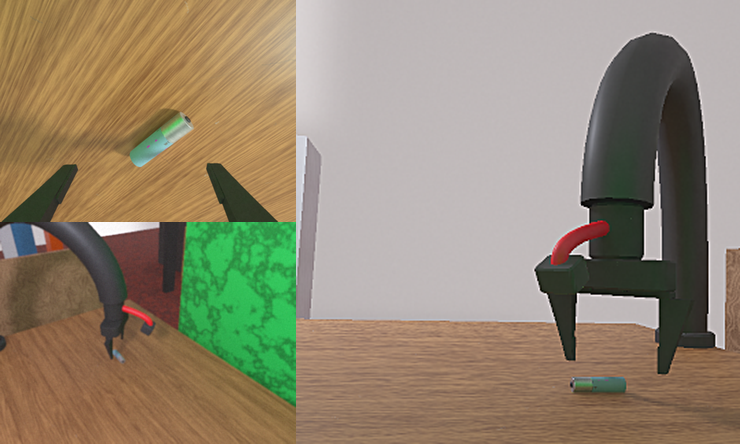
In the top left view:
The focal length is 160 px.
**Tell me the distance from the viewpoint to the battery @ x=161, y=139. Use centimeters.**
That's 10.5 cm.

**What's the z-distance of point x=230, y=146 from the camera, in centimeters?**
I'd estimate 12.3 cm.

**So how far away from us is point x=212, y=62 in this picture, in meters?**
0.093 m, roughly.

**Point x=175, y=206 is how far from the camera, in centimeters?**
16.2 cm.

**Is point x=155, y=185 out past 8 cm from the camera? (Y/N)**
Y

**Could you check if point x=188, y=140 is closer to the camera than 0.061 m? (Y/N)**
N

